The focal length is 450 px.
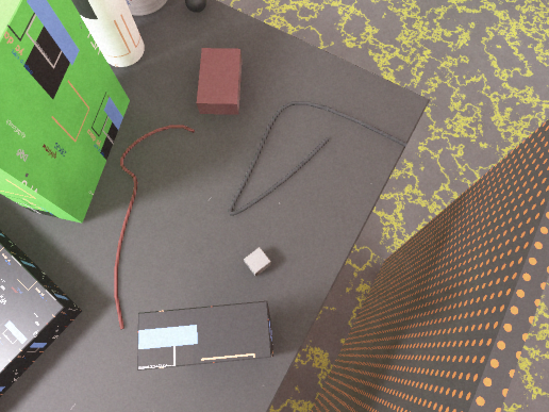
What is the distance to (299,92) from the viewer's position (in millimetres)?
553

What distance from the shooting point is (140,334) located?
302 mm

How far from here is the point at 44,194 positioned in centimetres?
41.8

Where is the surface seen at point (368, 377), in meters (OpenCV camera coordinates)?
(0.146, 0.263, 0.712)

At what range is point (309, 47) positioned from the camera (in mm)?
573

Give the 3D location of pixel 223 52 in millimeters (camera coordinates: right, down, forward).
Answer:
(-61, -187, 542)

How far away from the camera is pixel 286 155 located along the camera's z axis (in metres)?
0.527

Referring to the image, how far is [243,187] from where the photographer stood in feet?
1.677

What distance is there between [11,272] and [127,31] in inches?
11.33

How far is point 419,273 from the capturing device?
2.415 ft

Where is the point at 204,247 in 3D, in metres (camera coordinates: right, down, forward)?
(-0.076, 0.044, 0.494)

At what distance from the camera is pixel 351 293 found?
4.076ft

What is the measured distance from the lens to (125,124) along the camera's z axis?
541 millimetres
